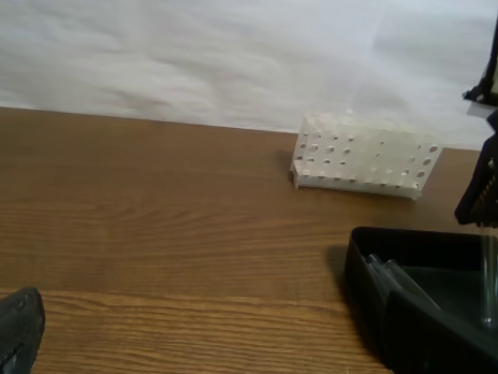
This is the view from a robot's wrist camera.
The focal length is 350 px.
The lateral offset of the test tube from the gripper fingertips is 25.0 cm right.
From where the picture was taken, the test tube is about 31.3 cm away.
